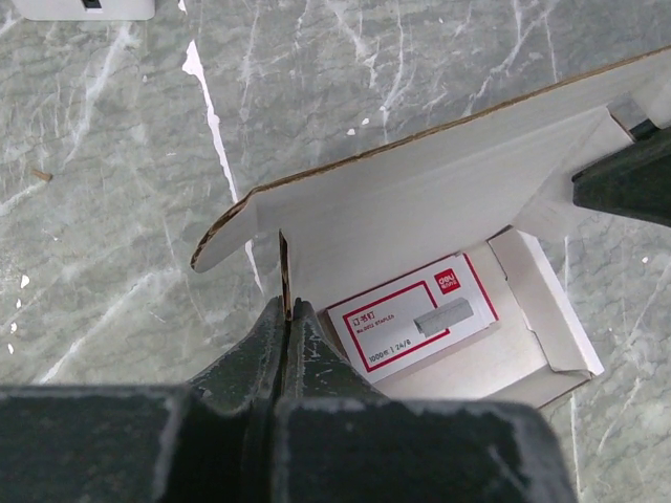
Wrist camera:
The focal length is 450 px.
What's the distance from my viewpoint to the surface at (554,151)? Answer in mm. Roughly is fine. Answer in JSON.
=> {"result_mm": 154}
So how far away from us is the surface at (65,260) in this picture? Answer in mm. Roughly is fine. Answer in JSON.
=> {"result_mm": 200}
Going by depth from the camera, is the surface at (501,257) the nearer one relative to the surface at (92,287)? Answer in JSON.
=> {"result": false}
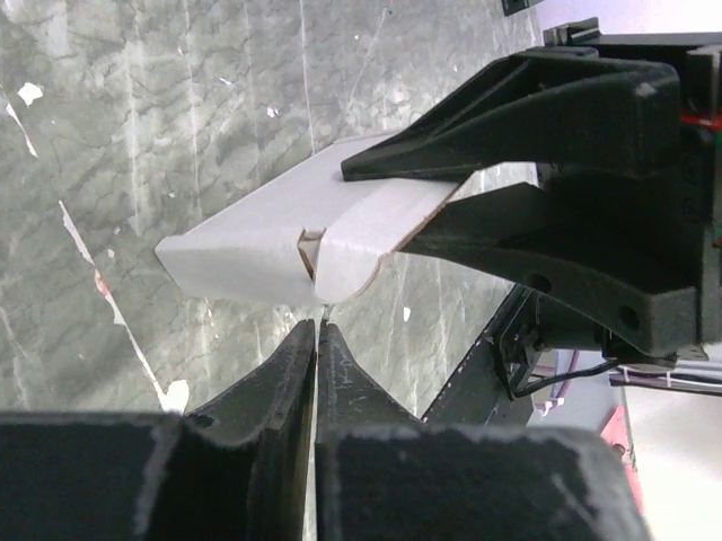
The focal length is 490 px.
What's the distance from my viewpoint to the surface at (315,187)? Answer in mm. Roughly is fine. Answer in JSON.
=> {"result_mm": 199}
So how far away from us is the surface at (135,36) in this picture? Answer in mm. Roughly is fine. Answer in JSON.
=> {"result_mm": 192}
Going by depth from the camera, is the surface at (142,256) the nearer one relative to the surface at (651,426)? Answer in JSON.
=> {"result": true}
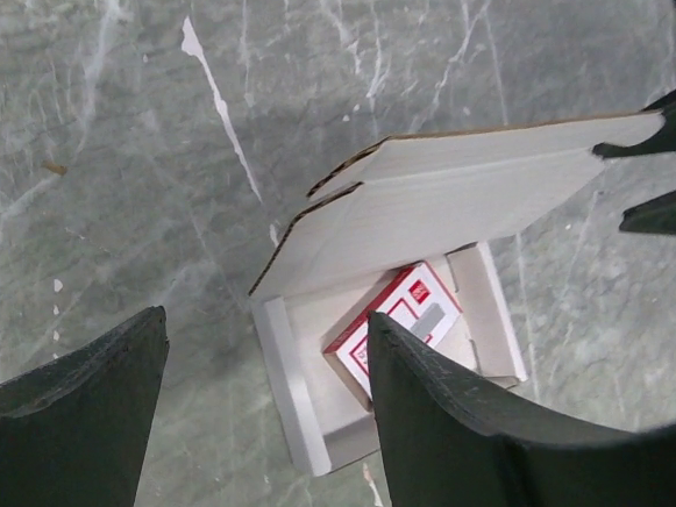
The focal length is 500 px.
What's the distance from my viewpoint to the surface at (216,325)? Answer in mm. Roughly is fine. Answer in JSON.
=> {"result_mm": 226}
So how far away from us is the surface at (30,150) in this picture? Answer in mm. Roughly is fine. Answer in JSON.
=> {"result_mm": 200}
Going by depth from the camera, is the surface at (495,6) the nearer one relative to the surface at (272,35)? Answer in JSON.
=> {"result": false}
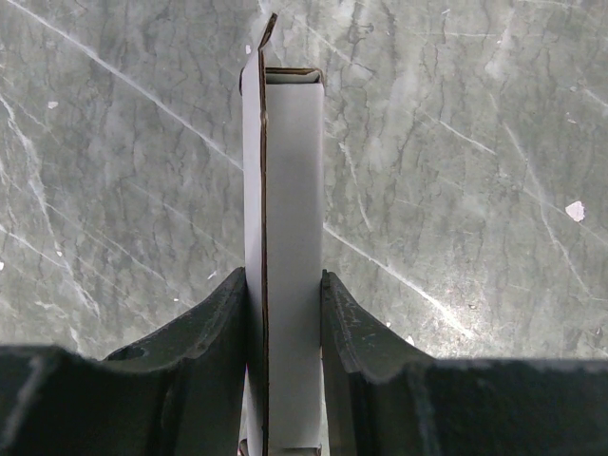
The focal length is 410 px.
What's the distance from my viewpoint to the surface at (434,224)? Answer in mm. Roughly is fine. Answer in JSON.
=> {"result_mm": 207}
So how far away from us is the surface at (109,382) in this picture? Answer in mm. Roughly is fine. Answer in JSON.
=> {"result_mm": 42}
Going by depth from the camera, is the surface at (18,339) the nearer one relative to the surface at (297,388)? Answer in JSON.
=> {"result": false}
